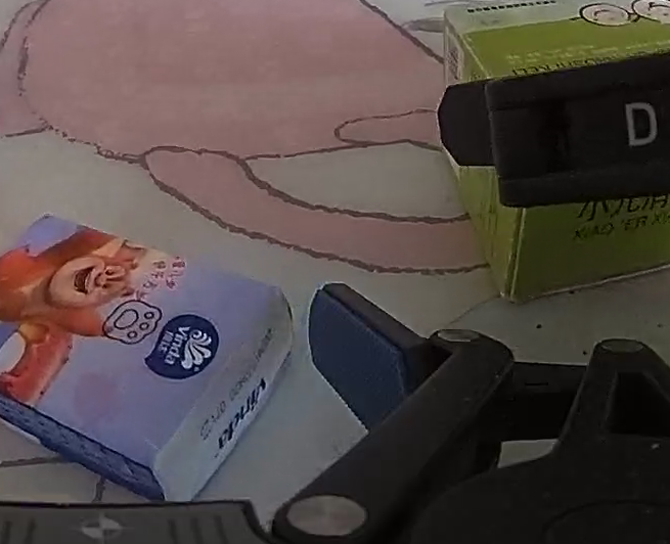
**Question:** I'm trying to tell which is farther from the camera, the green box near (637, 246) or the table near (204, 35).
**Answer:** table

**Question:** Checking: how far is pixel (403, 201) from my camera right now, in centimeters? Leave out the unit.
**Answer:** 22.7

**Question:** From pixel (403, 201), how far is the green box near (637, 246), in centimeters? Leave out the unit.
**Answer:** 7.2

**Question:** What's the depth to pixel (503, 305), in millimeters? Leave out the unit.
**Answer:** 196

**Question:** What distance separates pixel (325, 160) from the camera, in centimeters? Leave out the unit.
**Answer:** 24.4

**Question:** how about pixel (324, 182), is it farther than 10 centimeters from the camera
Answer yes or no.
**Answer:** yes

